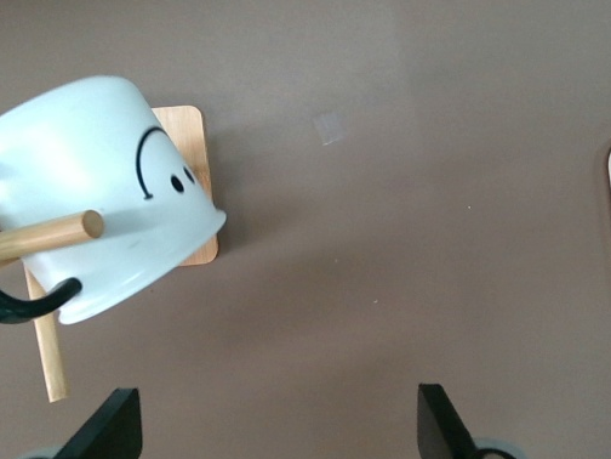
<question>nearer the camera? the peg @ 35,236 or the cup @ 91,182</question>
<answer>peg</answer>
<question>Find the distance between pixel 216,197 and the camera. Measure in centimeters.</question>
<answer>48.3</answer>
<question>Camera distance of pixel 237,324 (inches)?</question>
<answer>20.0</answer>
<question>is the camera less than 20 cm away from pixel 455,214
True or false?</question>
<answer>False.</answer>
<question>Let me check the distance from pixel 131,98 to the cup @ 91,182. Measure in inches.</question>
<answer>1.9</answer>
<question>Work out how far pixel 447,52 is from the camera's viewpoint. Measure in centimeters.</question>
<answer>47.3</answer>
